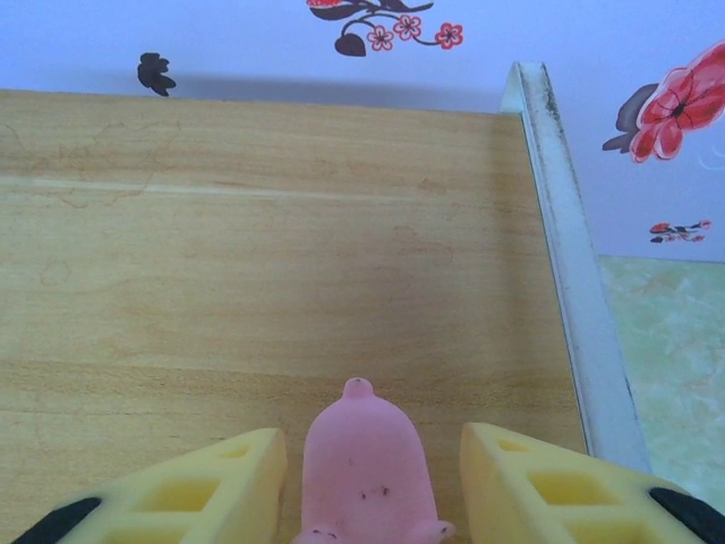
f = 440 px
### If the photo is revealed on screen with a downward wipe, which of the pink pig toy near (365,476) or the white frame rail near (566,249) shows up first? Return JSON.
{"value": "the white frame rail"}

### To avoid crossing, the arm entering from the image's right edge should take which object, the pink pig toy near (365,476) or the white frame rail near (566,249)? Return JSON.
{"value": "the white frame rail"}

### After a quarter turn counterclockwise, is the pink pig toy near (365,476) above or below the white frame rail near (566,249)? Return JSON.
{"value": "below"}

